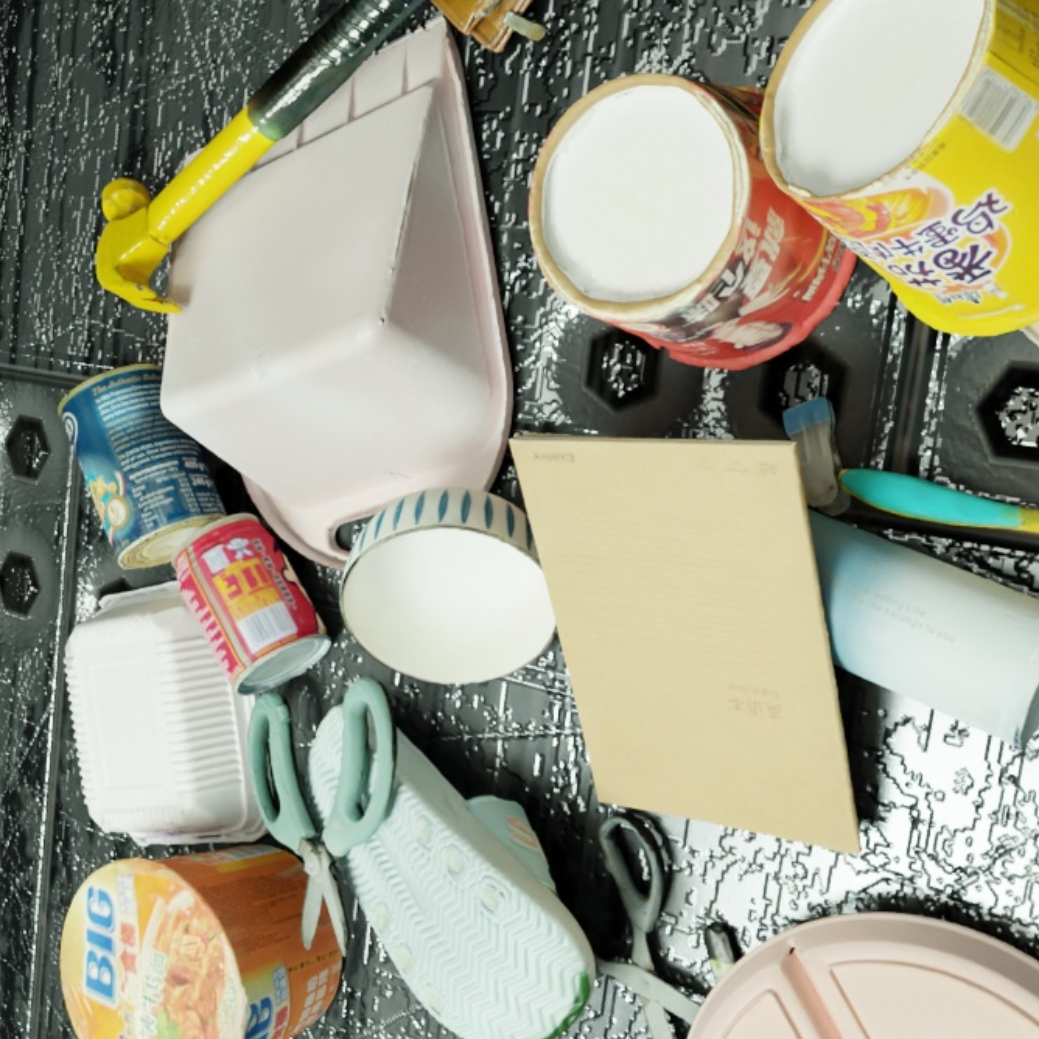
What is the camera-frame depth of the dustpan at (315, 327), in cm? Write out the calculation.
Edge pixels: (339, 87), (339, 566)
True size parallel to the image plane ≈ 28.5 cm
Size in the image = 566 - 87 = 479 px
Focal length ≈ 1430 px
Distance from the camera = focal length * true size / size in the image = 1430 * 28.5 / 479 = 85.1 cm
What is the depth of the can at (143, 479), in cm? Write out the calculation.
Edge pixels: (90, 377), (169, 563)
True size parallel to the image plane ≈ 12.8 cm
Size in the image = sqrt((169 - 90)^2 + (563 - 377)^2) = 202 px
Distance from the camera = focal length * true size / size in the image = 1430 * 12.8 / 202 = 90.6 cm
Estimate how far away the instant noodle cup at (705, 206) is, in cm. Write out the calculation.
Edge pixels: (535, 257), (856, 259)
True size parallel to the image plane ≈ 15.0 cm
Size in the image = sqrt((856 - 535)^2 + (259 - 257)^2) = 321 px
Distance from the camera = focal length * true size / size in the image = 1430 * 15.0 / 321 = 66.8 cm
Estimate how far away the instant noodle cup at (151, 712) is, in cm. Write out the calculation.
Edge pixels: (168, 581), (166, 845)
True size parallel to the image plane ≈ 17.1 cm
Size in the image = sqrt((168 - 166)^2 + (845 - 581)^2) = 264 px
Distance from the camera = focal length * true size / size in the image = 1430 * 17.1 / 264 = 92.6 cm
